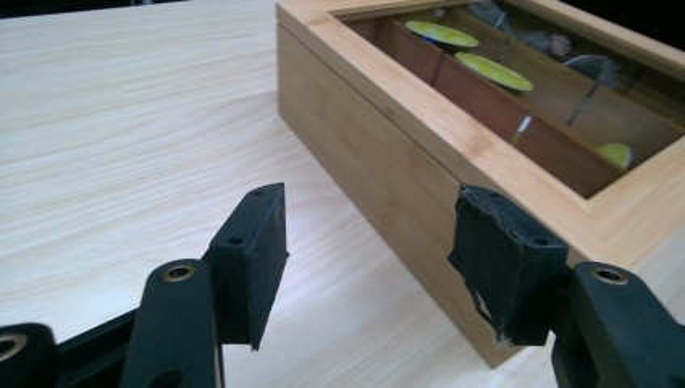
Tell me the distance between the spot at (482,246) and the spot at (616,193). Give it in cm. 8.3 cm
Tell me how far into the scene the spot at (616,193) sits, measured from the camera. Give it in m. 0.131 m
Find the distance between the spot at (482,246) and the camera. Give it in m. 0.087 m
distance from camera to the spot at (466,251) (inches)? 3.7 in
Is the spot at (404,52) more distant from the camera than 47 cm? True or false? false
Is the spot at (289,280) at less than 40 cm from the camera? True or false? true
